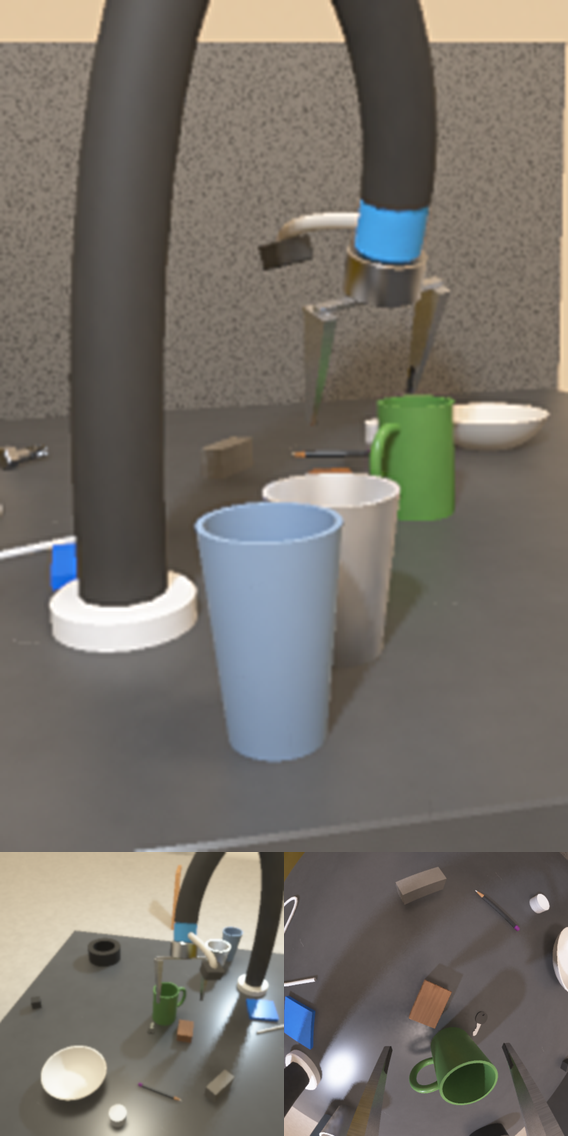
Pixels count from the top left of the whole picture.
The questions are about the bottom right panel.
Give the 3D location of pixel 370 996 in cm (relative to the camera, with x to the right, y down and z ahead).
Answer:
(-8.1, 0.3, 21.2)

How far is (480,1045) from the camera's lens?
23.2 cm

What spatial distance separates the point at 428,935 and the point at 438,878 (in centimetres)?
8.6

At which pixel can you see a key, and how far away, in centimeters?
(480, 1021), 22.3 centimeters

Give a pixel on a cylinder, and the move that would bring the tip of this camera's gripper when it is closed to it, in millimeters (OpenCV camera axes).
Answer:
(539, 903), offset (177, -216, 47)

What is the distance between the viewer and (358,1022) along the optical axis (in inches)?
8.51

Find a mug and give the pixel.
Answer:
(451, 1058)

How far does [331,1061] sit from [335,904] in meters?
0.271

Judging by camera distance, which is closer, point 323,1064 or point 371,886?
point 371,886

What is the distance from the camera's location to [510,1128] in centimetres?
28.8

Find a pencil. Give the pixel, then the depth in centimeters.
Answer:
[499, 911], 19.7 centimeters

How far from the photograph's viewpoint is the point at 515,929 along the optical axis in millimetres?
206

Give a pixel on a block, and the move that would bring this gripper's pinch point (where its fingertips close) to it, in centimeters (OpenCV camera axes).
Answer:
(429, 1004), offset (-1.5, -3.8, 6.0)

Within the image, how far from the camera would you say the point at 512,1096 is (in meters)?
0.260

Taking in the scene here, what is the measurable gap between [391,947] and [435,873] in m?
0.124

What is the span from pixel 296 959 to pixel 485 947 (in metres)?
0.324

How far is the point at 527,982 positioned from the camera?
0.222m

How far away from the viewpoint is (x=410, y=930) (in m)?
0.202

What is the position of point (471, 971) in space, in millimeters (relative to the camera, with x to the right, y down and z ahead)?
(67, -33, 215)

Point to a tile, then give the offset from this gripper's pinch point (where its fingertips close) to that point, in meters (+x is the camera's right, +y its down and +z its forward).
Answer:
[298, 1022], offset (-0.249, -0.003, 0.067)

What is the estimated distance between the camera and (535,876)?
0.630ft
